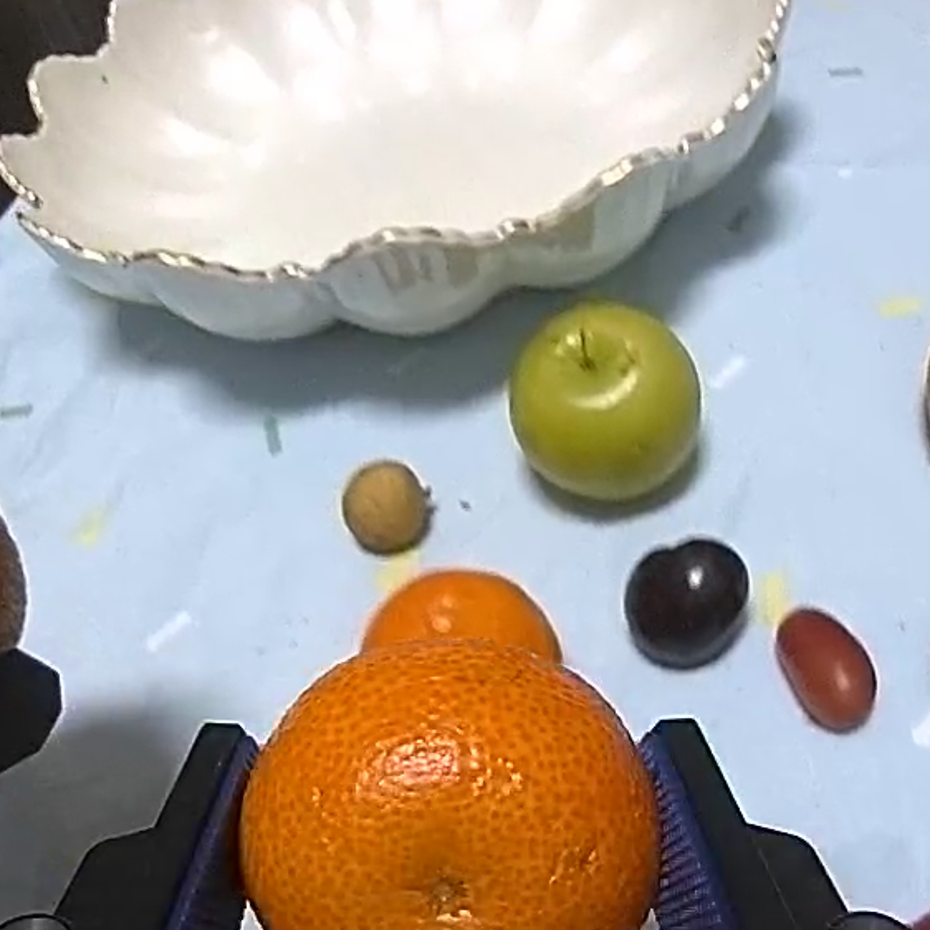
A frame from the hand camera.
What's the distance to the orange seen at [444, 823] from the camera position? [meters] about 0.092 m
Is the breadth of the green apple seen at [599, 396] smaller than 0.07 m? yes
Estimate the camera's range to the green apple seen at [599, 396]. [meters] about 0.238 m
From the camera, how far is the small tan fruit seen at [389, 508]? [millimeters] about 259 mm
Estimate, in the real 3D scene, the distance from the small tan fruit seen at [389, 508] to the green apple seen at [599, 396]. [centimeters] about 6.1 cm
